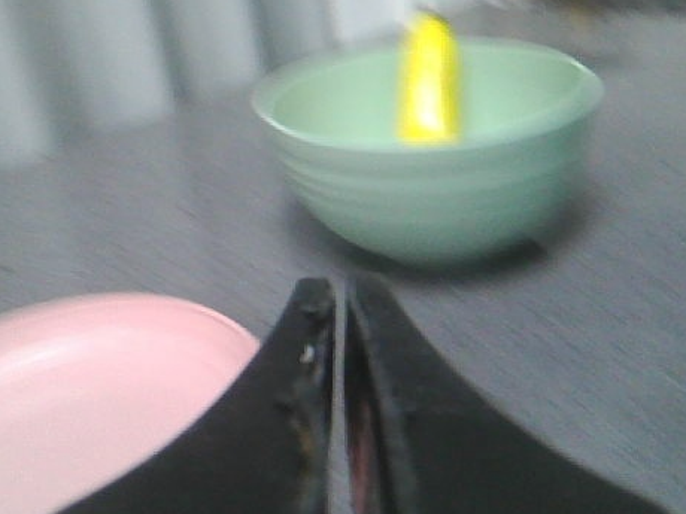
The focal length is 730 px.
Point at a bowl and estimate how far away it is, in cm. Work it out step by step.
Location: (463, 200)
Endpoints: (283, 170), (586, 137)
Size in pixels = √((586 - 283)² + (170 - 137)²) = 305 px
Real size ≈ 16.2 cm
Distance = focal length × real size / size in pixels = 730 × 16.2 / 305 = 38.8 cm
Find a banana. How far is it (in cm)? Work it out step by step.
Location: (430, 66)
Endpoints: (400, 78), (458, 78)
Size in pixels = 458 - 400 = 58 px
Real size ≈ 4.1 cm
Distance = focal length × real size / size in pixels = 730 × 4.1 / 58 = 51.6 cm
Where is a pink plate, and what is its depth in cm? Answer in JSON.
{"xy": [12, 416], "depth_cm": 34.6}
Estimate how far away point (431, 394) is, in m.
0.077
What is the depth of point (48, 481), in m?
0.307
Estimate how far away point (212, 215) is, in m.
0.546
